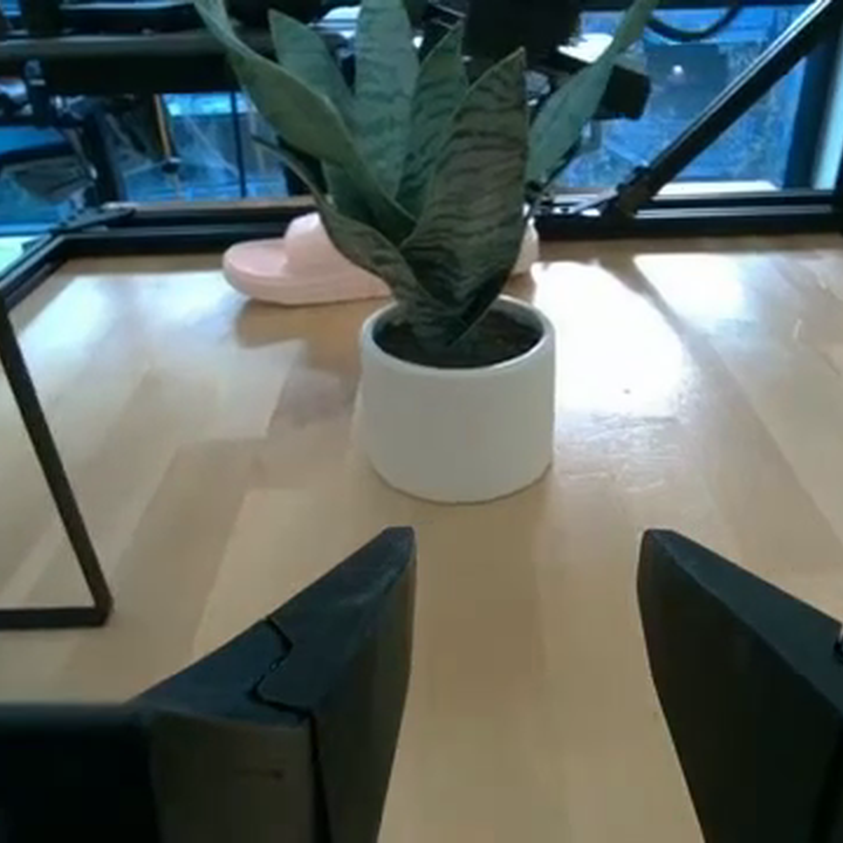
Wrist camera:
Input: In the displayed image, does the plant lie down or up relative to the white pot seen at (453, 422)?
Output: Up
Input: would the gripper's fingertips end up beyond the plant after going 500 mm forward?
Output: Yes
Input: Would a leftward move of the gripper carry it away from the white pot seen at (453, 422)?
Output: No
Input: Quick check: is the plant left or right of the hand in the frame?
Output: Left
